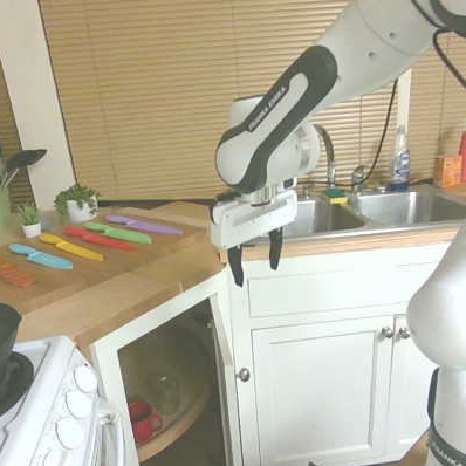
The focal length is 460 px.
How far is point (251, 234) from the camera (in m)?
0.87
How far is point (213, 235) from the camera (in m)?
0.84
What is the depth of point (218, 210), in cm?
81.9
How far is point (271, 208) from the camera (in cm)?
88.5
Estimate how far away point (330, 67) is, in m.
0.55
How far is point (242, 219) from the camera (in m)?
0.85
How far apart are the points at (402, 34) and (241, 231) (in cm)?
43.1
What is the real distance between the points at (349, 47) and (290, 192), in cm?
36.9
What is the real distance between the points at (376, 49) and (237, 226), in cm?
39.3
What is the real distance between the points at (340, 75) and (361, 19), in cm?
6.2
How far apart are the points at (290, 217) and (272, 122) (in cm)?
32.8
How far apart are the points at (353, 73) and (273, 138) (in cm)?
13.0
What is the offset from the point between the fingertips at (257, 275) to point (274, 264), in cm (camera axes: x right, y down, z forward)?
3.7, -2.4, 0.8
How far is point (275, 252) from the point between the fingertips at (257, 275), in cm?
6.1
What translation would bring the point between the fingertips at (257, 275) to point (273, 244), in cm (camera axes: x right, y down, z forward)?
3.3, -6.4, -1.0
